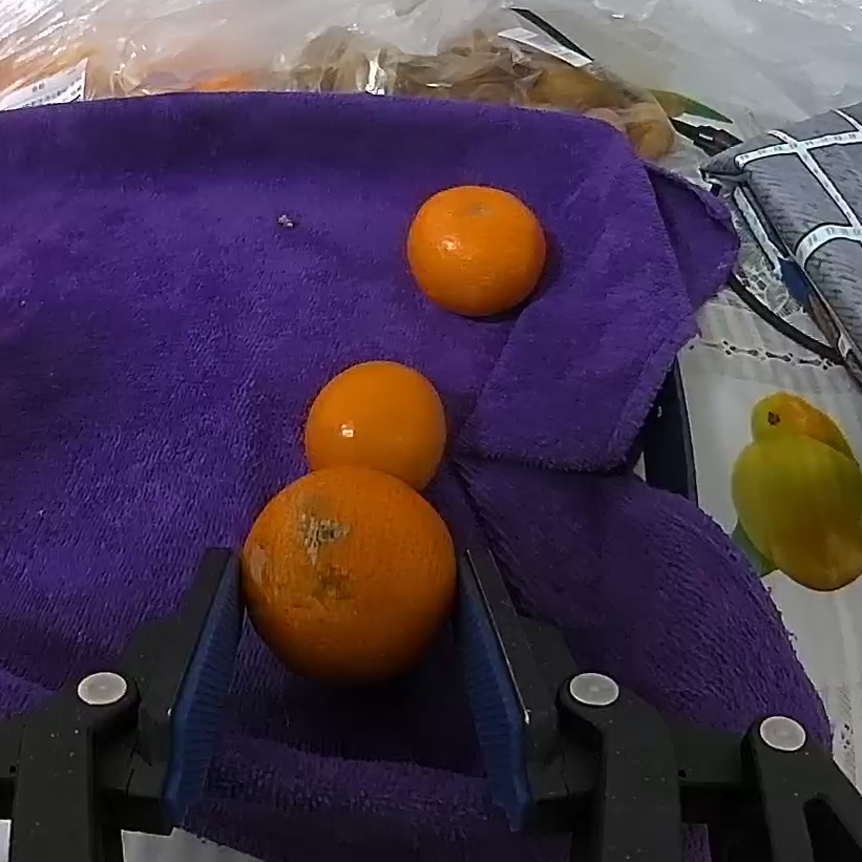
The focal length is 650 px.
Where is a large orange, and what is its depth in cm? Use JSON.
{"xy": [349, 566], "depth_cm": 10.3}
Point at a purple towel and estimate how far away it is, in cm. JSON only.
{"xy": [151, 276], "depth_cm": 20.3}
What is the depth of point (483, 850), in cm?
7.9
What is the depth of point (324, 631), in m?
0.101
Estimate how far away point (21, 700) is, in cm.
9.3
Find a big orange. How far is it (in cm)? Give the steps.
Location: (478, 244)
Edge pixels: (406, 251), (545, 251)
Span in the image = 545 - 406 = 139 px
Physical span ~ 3.9 cm
Depth = focal length * physical span / span in the image = 650 * 3.9 / 139 = 18.2 cm
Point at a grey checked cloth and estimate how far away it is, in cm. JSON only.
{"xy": [827, 196], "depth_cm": 16.6}
